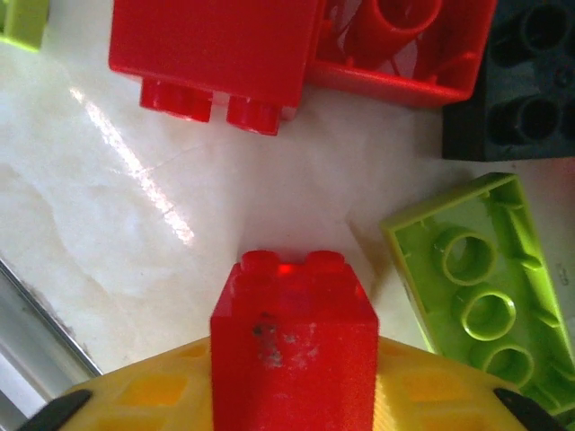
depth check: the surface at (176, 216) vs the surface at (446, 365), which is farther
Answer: The surface at (176, 216)
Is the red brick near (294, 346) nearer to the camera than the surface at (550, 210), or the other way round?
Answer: The red brick near (294, 346)
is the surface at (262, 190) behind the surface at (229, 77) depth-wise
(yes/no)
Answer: Yes
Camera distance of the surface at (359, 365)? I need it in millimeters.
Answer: 67 millimeters
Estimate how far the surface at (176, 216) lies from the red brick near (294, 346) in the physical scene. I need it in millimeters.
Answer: 47 millimeters
